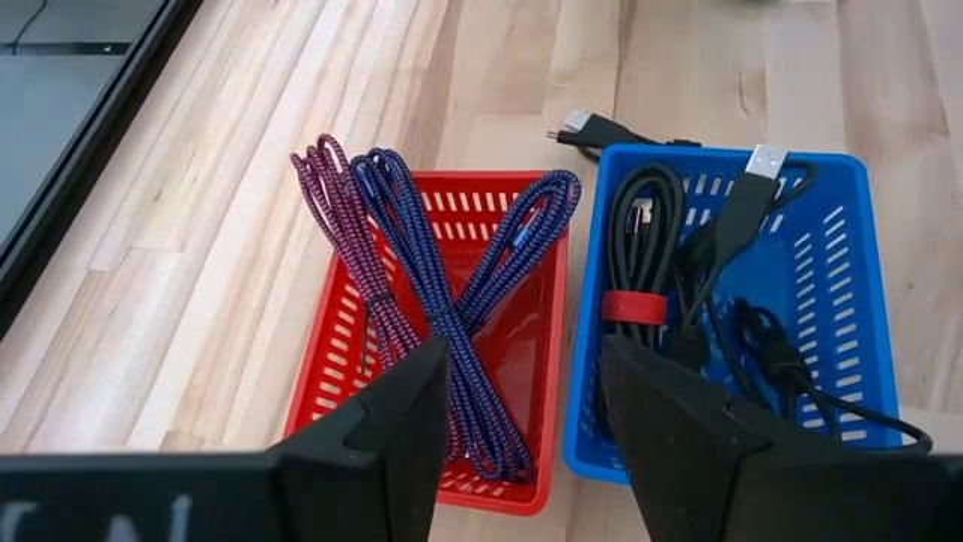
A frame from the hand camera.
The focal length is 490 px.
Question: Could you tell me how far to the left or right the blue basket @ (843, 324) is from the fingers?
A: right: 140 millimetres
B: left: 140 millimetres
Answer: A

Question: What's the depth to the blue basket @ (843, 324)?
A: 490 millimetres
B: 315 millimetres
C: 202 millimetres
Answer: C

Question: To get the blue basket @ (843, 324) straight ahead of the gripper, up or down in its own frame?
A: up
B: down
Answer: B

